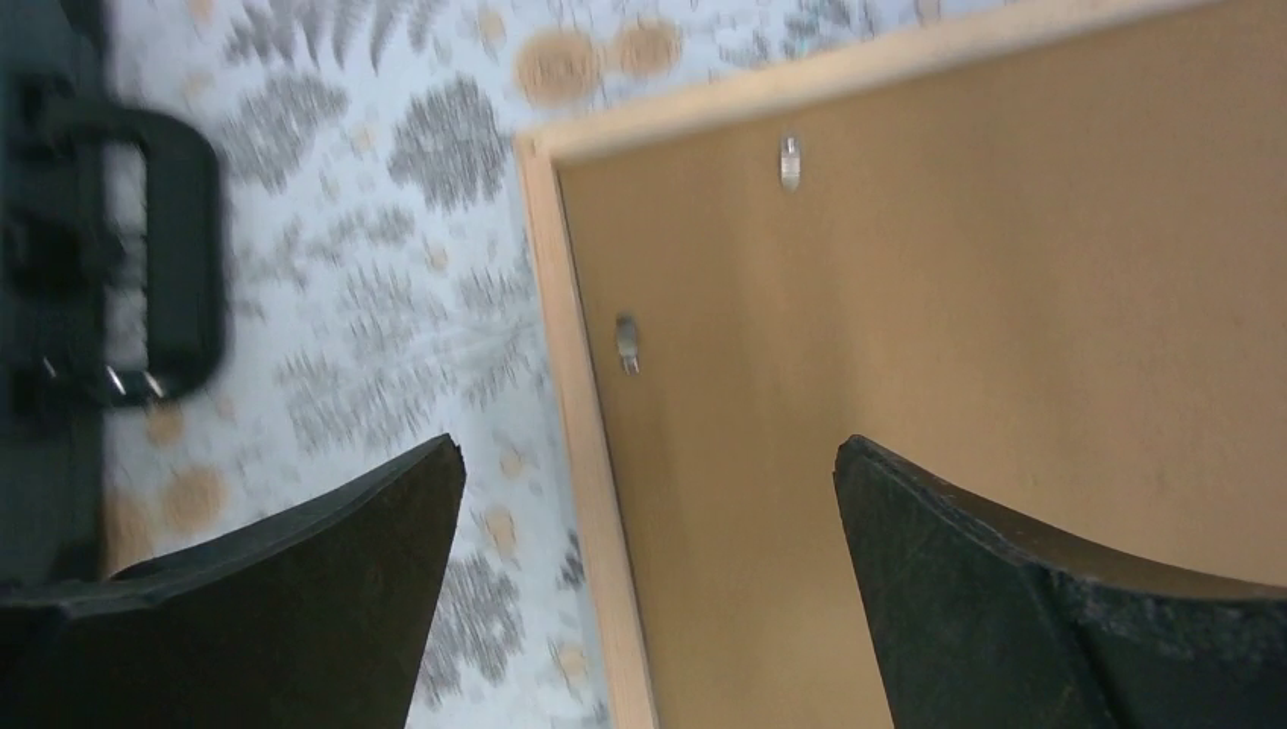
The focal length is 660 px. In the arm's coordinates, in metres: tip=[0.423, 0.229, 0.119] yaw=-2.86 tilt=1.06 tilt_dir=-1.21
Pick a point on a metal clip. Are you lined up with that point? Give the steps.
Metal clip: pixel (627, 334)
Going straight down, the gripper lands at: (689, 469)
Offset right in the image ~ -0.023 m
Offset up in the image ~ 0.054 m
Image right, in the arm's axes = (cos(yaw), sin(yaw)) = (cos(-2.86), sin(-2.86)) = (-0.961, -0.278)
Image up, in the arm's axes = (-sin(yaw), cos(yaw)) = (0.278, -0.961)
Move = offset right * image right + offset up * image up = -0.023 * (-0.961, -0.278) + 0.054 * (0.278, -0.961) = (0.037, -0.045) m
New position = tip + move = (0.423, 0.229) + (0.037, -0.045) = (0.460, 0.184) m
Distance to move = sqrt(0.037**2 + (-0.045)**2) = 0.058 m
Lined up (within 0.02 m)? 0.058 >= 0.02, so no
